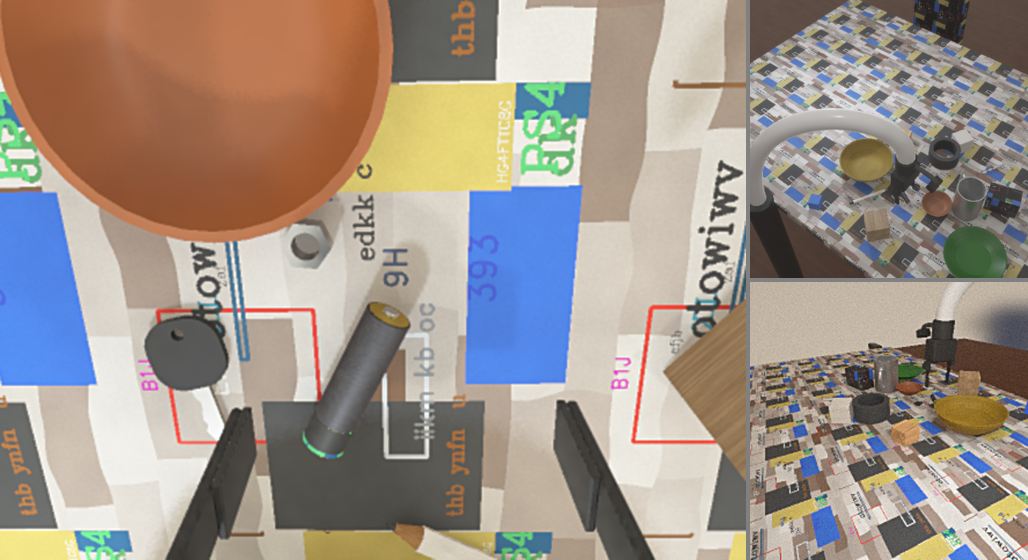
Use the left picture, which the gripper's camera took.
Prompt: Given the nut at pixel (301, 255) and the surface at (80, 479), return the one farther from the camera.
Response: The surface at (80, 479) is deeper.

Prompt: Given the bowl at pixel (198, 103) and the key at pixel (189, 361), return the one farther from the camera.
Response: The key is deeper.

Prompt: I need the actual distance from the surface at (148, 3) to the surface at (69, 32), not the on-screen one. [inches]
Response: approx 0.8 inches

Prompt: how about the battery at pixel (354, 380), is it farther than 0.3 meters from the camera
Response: no

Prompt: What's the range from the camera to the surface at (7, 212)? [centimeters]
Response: 18.8 centimeters, roughly.

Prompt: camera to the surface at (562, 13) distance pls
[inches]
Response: Looks like 6.3 inches.

